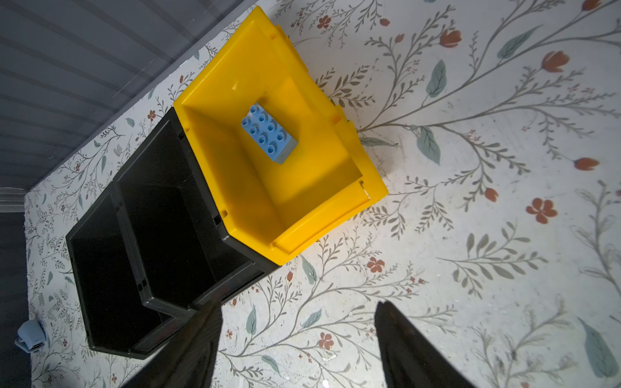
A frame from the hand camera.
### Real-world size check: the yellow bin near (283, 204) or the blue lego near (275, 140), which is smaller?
The blue lego.

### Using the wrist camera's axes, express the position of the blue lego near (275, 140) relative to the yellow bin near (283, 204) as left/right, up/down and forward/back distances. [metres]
0.008 m to the left / 0.064 m up / 0.012 m back.

